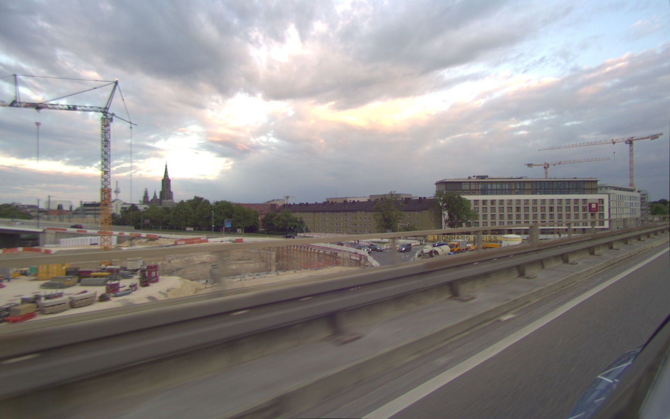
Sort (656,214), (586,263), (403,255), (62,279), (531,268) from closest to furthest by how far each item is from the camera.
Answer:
(531,268), (586,263), (656,214), (62,279), (403,255)

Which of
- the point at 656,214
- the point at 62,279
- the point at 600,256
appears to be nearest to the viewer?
the point at 600,256

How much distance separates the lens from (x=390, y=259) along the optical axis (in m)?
69.1

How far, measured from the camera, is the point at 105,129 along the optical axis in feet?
208

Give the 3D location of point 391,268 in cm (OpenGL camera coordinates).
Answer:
(1024, -1029, -5876)

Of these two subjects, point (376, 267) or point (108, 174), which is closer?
point (376, 267)

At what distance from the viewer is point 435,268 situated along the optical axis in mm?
56011

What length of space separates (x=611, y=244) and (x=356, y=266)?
5696 centimetres

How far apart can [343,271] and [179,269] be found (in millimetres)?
41157

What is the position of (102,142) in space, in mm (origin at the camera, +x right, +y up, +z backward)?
(-41856, 11040, -63528)

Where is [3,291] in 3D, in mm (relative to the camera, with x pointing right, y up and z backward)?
(-38883, -9810, -41149)

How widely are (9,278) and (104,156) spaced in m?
24.8

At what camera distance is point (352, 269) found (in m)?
63.8

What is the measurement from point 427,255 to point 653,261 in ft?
224

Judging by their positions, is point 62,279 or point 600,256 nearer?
point 600,256

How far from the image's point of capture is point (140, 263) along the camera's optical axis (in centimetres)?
7624

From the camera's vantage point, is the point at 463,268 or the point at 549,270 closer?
the point at 549,270

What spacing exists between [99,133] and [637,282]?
7528 cm

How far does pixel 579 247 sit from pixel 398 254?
71408 mm

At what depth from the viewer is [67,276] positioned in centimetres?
5067

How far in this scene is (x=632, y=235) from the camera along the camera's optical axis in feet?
44.4

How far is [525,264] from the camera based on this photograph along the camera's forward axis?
267 inches

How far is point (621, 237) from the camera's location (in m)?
11.7
